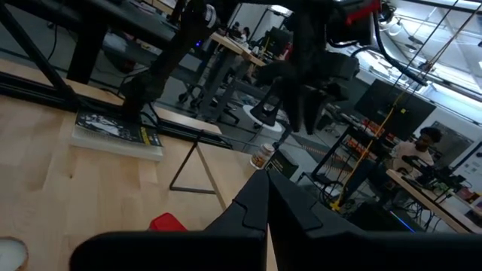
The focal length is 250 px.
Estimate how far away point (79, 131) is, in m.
0.577
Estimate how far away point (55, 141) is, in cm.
53.9
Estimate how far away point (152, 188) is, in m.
0.577
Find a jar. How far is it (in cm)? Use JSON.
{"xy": [260, 158], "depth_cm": 59.8}
